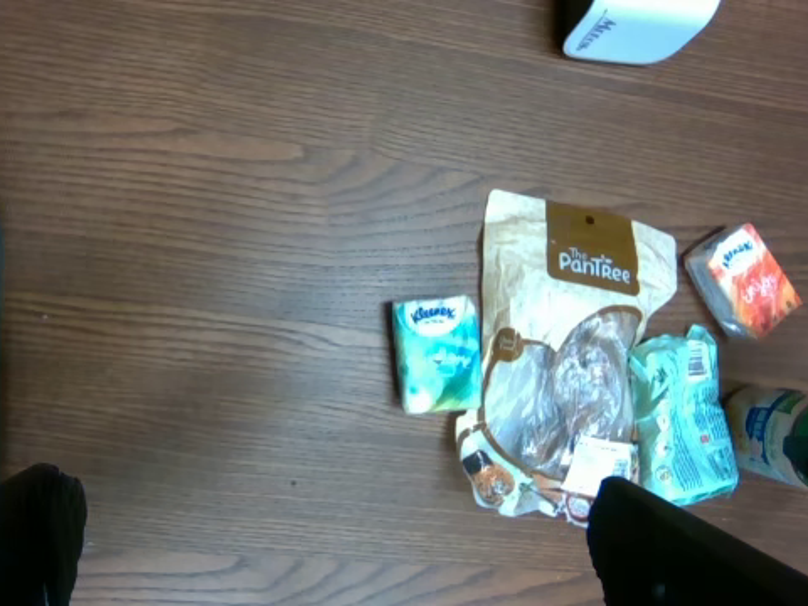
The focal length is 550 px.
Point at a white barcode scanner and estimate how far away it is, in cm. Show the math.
Position in the image: (633, 32)
Opposite edges: (568, 32), (697, 32)
Size in the image = 697 - 568 = 129 px
Physical size ≈ 8.9 cm
Distance from the camera = focal length * physical size / size in the image = 550 * 8.9 / 129 = 37.9 cm
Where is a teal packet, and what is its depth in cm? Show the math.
Position in the image: (689, 473)
Opposite edges: (664, 336), (693, 502)
Size in the image = sqrt((693 - 664)^2 + (502 - 336)^2) = 169 px
Physical size ≈ 11.8 cm
Distance from the camera = focal length * physical size / size in the image = 550 * 11.8 / 169 = 38.4 cm
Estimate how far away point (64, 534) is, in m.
0.095
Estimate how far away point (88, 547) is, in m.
0.355
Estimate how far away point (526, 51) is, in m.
0.409
